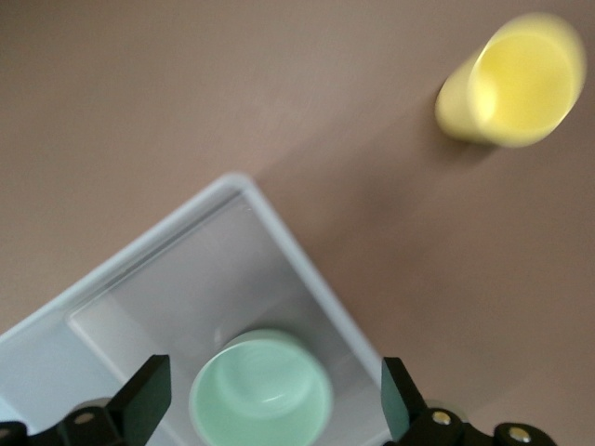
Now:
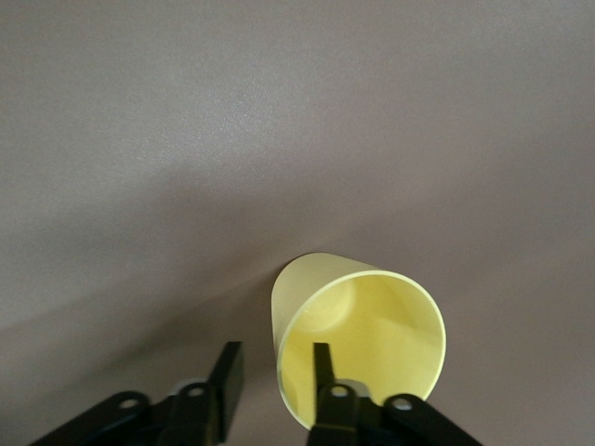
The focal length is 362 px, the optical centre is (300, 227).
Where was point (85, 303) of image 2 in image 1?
[319, 136]
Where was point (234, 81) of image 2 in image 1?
out of view
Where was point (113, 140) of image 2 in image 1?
[319, 26]
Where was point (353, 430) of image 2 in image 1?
on the gripper
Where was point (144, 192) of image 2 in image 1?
[342, 55]
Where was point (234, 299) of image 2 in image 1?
[409, 118]
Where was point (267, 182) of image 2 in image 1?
[417, 30]
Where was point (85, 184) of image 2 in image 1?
[308, 58]
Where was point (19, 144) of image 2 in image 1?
[269, 41]
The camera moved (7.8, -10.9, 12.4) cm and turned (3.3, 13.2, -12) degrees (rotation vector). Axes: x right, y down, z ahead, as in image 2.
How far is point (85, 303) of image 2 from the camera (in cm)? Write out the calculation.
Same point in image 1: (319, 136)
Lens distortion: small
Corrected for the turn = (319, 136) rotated by (-3.3, -13.2, 12) degrees = (252, 154)
Parallax in x = 252 - 85 = 167 px
Pixels from centre = 252 - 300 = -48 px
Depth = (focal length * move right - pixels from centre * move ahead) / parallax = (362 * 7.8 - (-48) * 12.4) / 167 = (2823.6 - (-595.2)) / 167 = 3418.8 / 167 = 20.5 cm
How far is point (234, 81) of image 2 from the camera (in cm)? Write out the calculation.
Same point in image 1: out of view, so can't triangulate
Depth ~ 20.1 cm
